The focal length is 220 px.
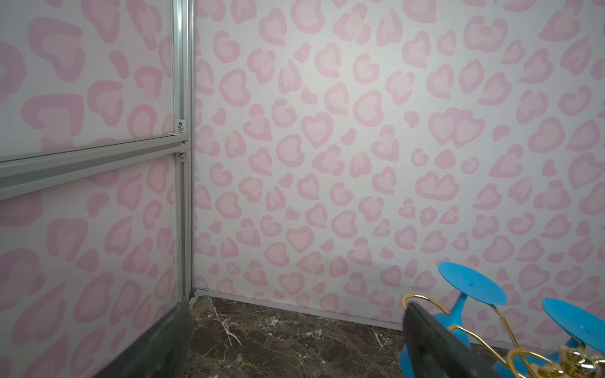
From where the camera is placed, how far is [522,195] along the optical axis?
0.535 meters

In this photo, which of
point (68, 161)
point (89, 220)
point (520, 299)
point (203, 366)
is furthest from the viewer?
point (520, 299)

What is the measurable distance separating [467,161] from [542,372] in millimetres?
414

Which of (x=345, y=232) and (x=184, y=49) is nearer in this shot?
(x=184, y=49)

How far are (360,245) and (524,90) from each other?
0.471m

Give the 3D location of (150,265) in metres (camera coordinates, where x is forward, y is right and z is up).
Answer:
(0.471, -0.334, -0.157)

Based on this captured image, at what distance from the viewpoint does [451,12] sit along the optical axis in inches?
17.56

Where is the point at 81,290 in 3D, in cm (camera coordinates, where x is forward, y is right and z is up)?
(32.2, -33.5, -14.3)

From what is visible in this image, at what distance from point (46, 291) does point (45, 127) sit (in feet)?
0.642

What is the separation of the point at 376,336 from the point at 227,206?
0.493 metres

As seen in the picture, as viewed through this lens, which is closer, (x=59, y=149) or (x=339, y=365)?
(x=59, y=149)

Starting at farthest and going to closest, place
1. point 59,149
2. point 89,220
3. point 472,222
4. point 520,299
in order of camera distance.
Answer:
point 520,299
point 472,222
point 89,220
point 59,149

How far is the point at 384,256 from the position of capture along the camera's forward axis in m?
0.588

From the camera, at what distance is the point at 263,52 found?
1.531 feet

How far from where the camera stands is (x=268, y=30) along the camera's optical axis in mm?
456

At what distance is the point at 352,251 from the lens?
23.12 inches

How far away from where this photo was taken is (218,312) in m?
0.554

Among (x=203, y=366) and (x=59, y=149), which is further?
(x=203, y=366)

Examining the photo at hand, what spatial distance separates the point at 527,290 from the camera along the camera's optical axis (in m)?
0.600

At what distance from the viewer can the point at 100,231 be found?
339 millimetres

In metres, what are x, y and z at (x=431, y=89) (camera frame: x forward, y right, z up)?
(0.484, 0.278, 0.200)

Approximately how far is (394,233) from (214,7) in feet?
2.051

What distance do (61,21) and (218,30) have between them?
265mm
